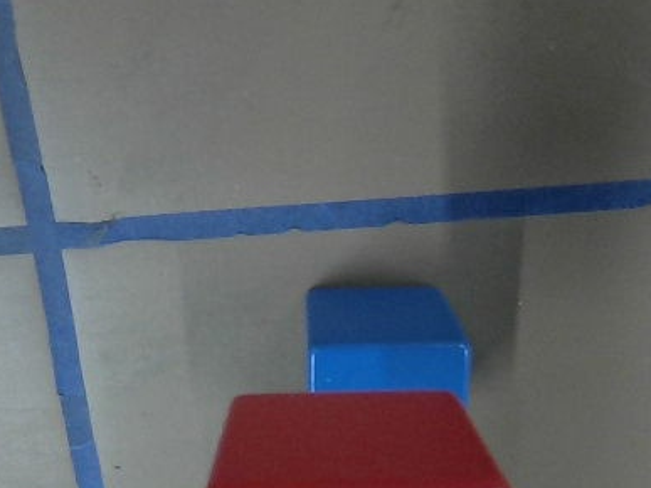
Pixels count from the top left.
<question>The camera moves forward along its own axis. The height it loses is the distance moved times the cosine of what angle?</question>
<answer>approx. 17°</answer>
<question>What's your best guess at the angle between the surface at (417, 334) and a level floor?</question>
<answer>approx. 88°</answer>
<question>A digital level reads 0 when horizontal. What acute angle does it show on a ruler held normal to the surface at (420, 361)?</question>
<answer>approx. 86°</answer>
